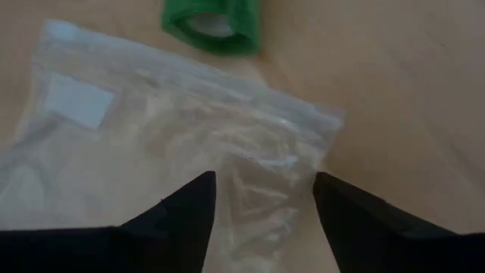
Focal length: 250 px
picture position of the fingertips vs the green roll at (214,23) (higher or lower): lower
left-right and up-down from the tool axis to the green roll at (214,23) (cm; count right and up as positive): -2.5, 6.6
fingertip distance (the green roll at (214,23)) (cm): 7.9
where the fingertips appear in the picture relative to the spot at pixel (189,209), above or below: above
